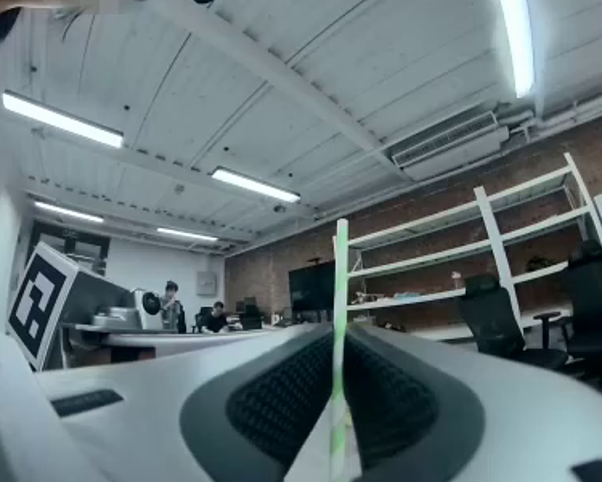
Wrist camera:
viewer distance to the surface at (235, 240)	5.30 m.
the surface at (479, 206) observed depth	1.91 m.
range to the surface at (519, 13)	0.64 m.
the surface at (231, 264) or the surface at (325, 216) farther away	The surface at (231, 264).
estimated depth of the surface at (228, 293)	5.91 m.
